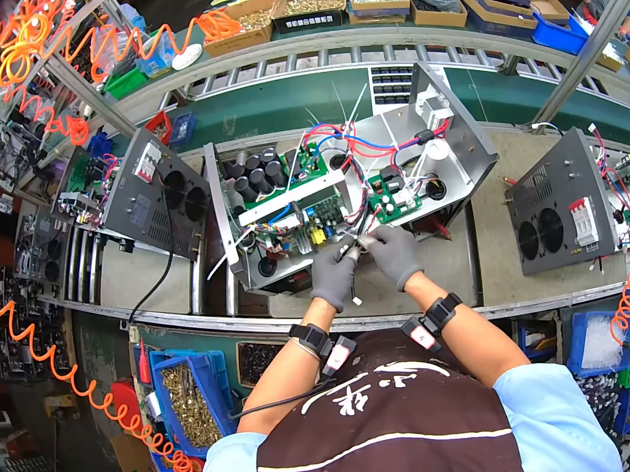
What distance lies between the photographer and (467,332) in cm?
33.4

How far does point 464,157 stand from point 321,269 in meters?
0.380

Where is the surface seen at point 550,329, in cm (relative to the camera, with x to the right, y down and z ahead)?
(100.2, 40.5, 83.5)

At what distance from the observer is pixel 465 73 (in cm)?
91.8

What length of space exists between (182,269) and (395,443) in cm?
94.0

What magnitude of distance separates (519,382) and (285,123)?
3.391 feet

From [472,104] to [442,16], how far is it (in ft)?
1.623

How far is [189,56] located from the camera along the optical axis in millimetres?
632

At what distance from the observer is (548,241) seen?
1.721ft

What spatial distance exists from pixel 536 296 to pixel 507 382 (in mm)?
613

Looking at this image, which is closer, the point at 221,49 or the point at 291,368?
the point at 291,368

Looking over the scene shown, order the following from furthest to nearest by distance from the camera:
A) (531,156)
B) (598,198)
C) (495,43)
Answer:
(531,156)
(495,43)
(598,198)

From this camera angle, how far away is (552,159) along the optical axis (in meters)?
0.459

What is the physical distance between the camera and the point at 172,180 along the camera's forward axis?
0.758m

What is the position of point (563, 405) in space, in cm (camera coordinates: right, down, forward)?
(22.1, 15.9, 14.2)

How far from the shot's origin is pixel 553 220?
50.1 cm

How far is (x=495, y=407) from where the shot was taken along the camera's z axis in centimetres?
18.3

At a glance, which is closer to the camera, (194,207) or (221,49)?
(221,49)

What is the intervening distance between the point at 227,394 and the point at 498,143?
1236mm

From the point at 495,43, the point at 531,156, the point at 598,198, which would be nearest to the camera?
the point at 598,198

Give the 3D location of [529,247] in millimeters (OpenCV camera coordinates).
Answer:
(597, 27, 616)

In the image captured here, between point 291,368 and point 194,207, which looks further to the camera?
point 194,207

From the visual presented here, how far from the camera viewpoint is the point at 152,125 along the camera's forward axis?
1.155 m
